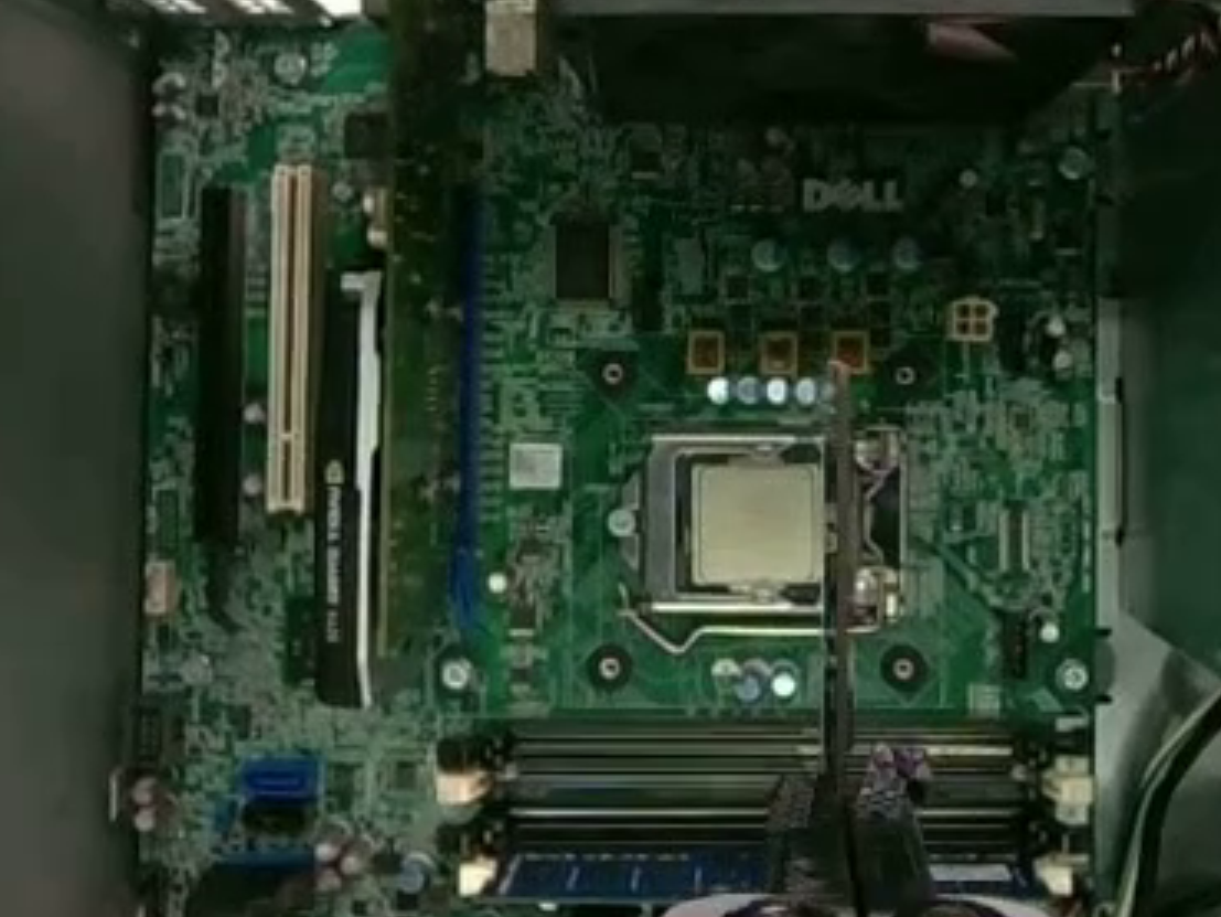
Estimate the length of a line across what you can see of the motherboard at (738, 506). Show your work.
Real size ≈ 24.3 cm
Opposite edges: (150, 482), (1095, 522)
Size in pixels = √((1095 − 150)² + (522 − 482)²) = 946 px
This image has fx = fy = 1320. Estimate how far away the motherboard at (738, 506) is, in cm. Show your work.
Distance from the camera = focal length × real size ÷ size in pixels = 1320 × 24.3 ÷ 946 = 33.9 cm
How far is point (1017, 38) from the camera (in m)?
0.22
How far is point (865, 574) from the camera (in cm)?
33.8
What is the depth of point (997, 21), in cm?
20.8
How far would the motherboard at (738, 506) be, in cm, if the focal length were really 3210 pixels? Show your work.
Distance from the camera = focal length × real size ÷ size in pixels = 3210 × 24.3 ÷ 946 = 82.5 cm
